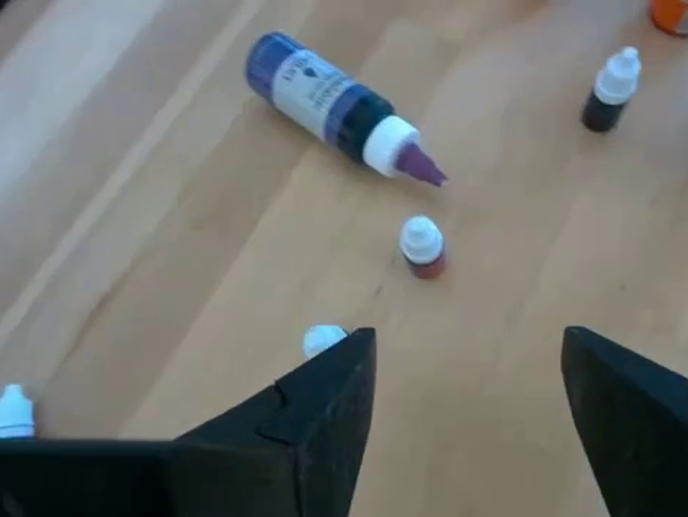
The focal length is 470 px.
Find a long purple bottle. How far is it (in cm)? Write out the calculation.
Position in the image: (327, 102)
Edge pixels: (330, 143), (367, 87)
Apparent span = sqrt((367 - 330)^2 + (143 - 87)^2) = 67 px
Actual span ≈ 3.2 cm
Distance = focal length * actual span / apparent span = 470 * 3.2 / 67 = 22.4 cm
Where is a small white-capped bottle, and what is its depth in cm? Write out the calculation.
Position in the image: (420, 234)
Edge pixels: (405, 257), (443, 238)
Apparent span = sqrt((443 - 405)^2 + (257 - 238)^2) = 42 px
Actual span ≈ 1.8 cm
Distance = focal length * actual span / apparent span = 470 * 1.8 / 42 = 20.1 cm
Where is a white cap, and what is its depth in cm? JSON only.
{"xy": [10, 421], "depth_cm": 21.0}
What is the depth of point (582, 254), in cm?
22.8
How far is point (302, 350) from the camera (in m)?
0.22
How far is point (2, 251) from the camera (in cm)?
25.0
